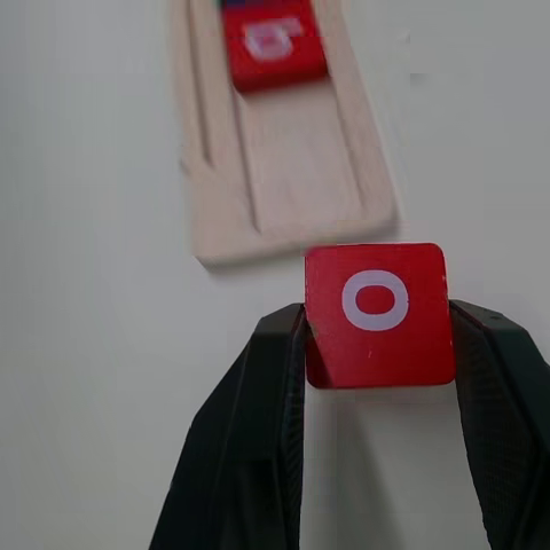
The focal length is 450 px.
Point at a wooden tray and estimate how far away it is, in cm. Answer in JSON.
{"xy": [284, 163], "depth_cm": 13.7}
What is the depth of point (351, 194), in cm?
13.4
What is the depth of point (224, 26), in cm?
14.4
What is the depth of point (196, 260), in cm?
12.7
